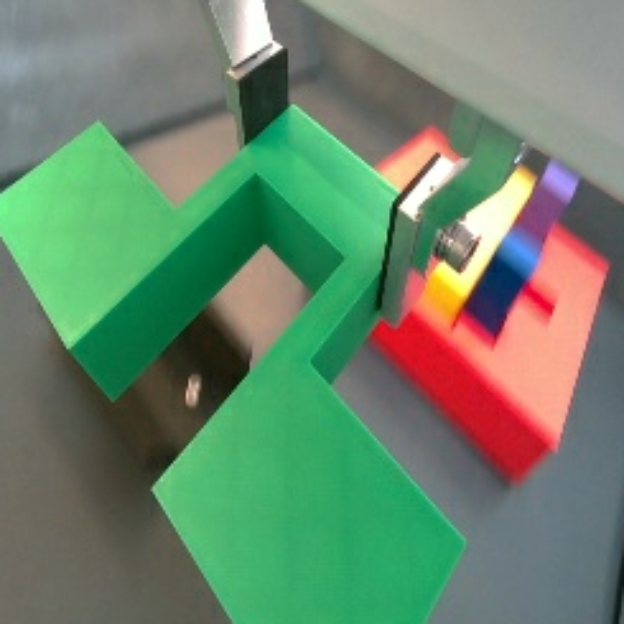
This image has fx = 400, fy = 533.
i need the depth for the spot at pixel [159, 227]
A rough figure will do. Spell it out.
Answer:
fourteen centimetres
How much farther from the camera is the spot at pixel [317, 108] than the spot at pixel [161, 283]? A rough figure will do. Spell it out.
Answer:
forty-six centimetres
What's the distance to the spot at pixel [95, 29] from the camera position? A rough figure will do. Spell it out.
Answer:
forty-one centimetres
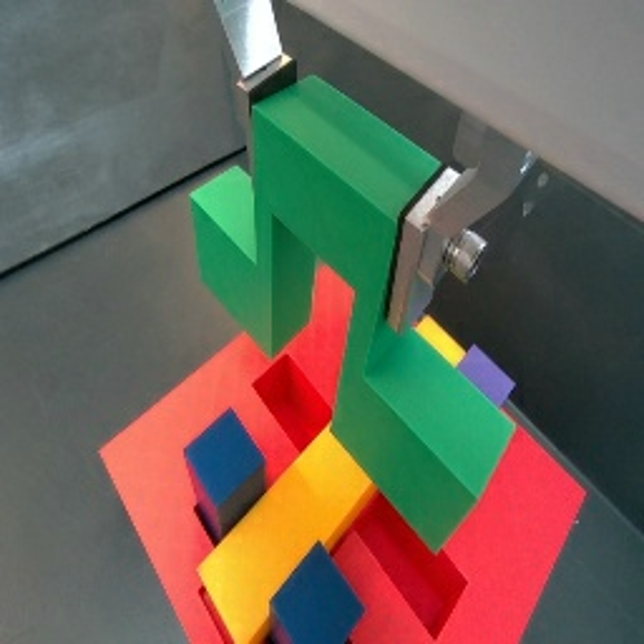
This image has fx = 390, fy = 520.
i need the depth for the spot at pixel [132, 76]
A rough figure will do. Spell it out.
Answer:
forty-four centimetres
How much farther from the camera is the spot at pixel [534, 511] than the spot at pixel [403, 222]? A rough figure will do. Spell it out.
Answer:
fourteen centimetres
What's the distance to the spot at pixel [212, 41] from the camera position? A rough figure will do. Spell it out.
Answer:
forty-nine centimetres
